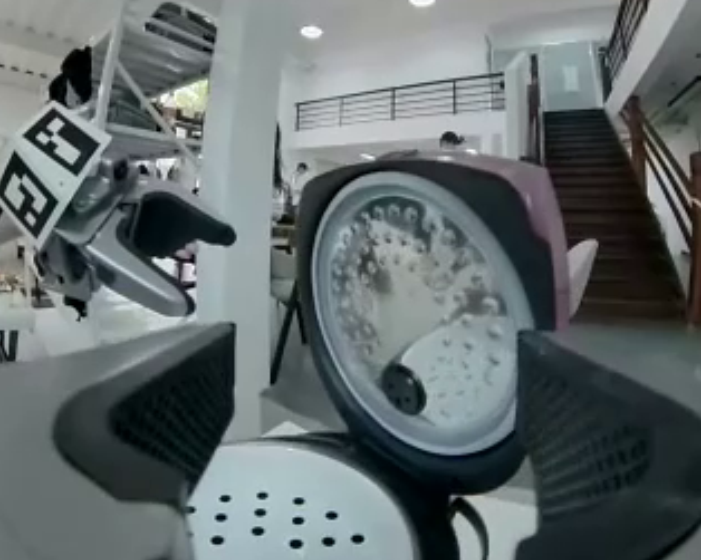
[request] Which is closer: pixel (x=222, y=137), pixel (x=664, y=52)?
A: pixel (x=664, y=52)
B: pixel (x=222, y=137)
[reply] B: pixel (x=222, y=137)
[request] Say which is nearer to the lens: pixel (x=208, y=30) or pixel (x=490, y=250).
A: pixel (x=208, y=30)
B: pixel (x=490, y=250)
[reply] B: pixel (x=490, y=250)
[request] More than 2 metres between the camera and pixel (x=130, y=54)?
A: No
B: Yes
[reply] A: No
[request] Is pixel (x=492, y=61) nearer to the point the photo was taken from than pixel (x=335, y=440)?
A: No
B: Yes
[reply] A: No
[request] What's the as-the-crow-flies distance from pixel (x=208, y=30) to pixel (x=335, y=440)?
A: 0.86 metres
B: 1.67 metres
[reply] B: 1.67 metres
